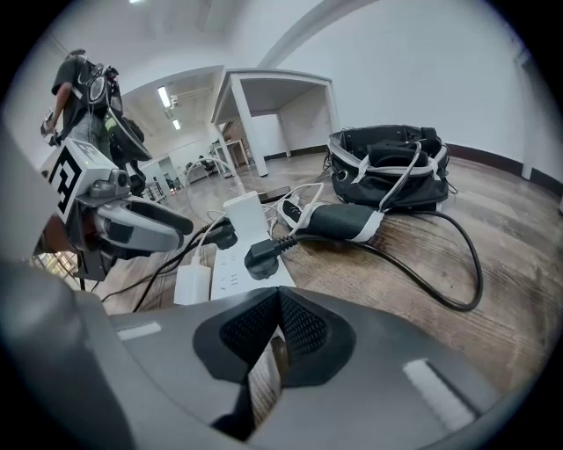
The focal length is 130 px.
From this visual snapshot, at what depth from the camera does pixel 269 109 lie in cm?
151.7

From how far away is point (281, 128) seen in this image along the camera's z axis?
5.951 feet

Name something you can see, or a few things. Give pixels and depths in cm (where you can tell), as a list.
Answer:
- charger [193, 284]
- strip [236, 276]: 14.4 cm
- black bag [387, 157]: 18.0 cm
- thick black cord [478, 270]

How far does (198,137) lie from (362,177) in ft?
23.92

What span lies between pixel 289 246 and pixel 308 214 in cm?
4.1

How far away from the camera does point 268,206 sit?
1.170ft

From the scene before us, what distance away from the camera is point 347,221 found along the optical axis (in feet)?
0.43

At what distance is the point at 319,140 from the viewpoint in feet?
4.69

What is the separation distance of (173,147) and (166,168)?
3.348 feet

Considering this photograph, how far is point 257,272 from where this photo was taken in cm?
13.6

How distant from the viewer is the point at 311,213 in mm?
143

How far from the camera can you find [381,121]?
0.79 metres

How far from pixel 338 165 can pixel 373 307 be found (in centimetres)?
28.7

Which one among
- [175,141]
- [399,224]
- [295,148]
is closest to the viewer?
[399,224]

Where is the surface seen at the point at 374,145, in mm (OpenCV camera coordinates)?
(173, -142, 195)

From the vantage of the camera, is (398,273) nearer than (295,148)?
Yes

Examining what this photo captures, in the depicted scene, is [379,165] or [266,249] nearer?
[266,249]

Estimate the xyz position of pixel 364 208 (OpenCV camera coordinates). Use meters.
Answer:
(0.094, -0.015, 0.133)
